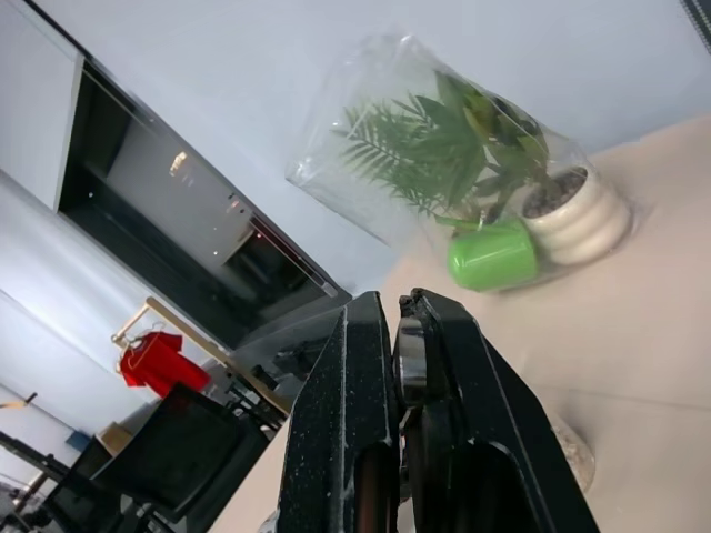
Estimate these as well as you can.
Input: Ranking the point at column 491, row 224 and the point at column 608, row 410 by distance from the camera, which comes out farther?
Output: the point at column 491, row 224
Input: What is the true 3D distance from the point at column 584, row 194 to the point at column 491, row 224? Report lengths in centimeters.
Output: 9.1cm
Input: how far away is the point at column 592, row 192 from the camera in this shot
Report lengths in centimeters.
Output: 42.4cm
